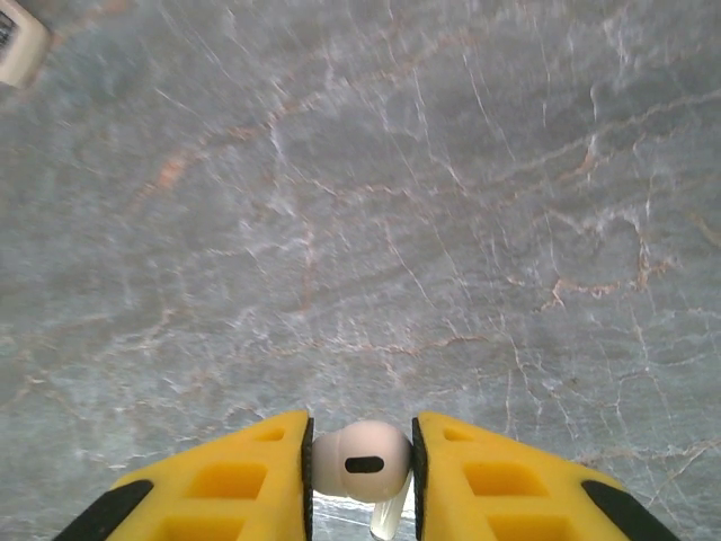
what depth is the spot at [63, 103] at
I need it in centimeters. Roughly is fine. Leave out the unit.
25
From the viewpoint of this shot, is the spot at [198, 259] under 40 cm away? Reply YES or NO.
YES
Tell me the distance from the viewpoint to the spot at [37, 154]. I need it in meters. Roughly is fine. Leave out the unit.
0.25
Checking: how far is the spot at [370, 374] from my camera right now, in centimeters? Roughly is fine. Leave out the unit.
20
